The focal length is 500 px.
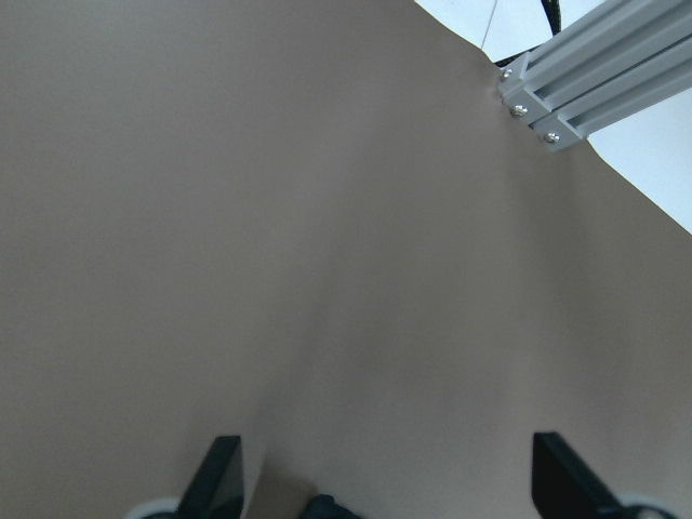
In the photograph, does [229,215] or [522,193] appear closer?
[229,215]

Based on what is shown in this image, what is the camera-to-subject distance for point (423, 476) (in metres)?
0.256

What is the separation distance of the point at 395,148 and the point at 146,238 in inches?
5.87

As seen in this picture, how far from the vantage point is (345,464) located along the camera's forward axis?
237mm

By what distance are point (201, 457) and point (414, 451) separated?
10.8 centimetres

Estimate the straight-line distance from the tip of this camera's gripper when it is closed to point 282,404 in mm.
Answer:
81

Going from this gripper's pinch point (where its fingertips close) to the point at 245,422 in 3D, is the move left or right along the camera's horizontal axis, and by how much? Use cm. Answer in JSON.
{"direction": "left", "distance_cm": 5.8}

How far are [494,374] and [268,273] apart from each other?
5.83 inches

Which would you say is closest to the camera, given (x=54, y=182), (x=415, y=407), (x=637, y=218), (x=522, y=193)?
(x=54, y=182)

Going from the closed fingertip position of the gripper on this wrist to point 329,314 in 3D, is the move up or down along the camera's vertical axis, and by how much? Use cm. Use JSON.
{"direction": "up", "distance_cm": 3.1}

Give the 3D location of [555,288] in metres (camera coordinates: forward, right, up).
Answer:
(0.334, 0.137, -0.020)

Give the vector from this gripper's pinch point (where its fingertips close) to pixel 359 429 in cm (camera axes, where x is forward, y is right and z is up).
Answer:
(8.4, -0.8, -2.5)

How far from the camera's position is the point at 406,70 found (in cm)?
31.1

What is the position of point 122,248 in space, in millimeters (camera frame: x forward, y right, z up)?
(213, -97, 4)

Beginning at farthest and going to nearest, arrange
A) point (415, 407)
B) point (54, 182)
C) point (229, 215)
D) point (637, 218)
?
point (637, 218) > point (415, 407) > point (229, 215) > point (54, 182)

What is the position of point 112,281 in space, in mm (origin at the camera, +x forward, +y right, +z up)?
(208, -99, -10)

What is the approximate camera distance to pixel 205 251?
0.751 feet

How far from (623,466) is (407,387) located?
0.177 meters

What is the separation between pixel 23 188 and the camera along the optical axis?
20.1 cm

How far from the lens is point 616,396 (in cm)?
34.0

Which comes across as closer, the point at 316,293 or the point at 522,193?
the point at 316,293

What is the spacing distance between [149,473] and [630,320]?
0.332 meters

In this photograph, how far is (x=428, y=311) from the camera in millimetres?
281

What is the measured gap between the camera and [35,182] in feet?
0.666

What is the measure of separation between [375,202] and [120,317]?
0.142m

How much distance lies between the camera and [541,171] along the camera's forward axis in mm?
351

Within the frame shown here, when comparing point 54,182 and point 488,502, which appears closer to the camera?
point 54,182
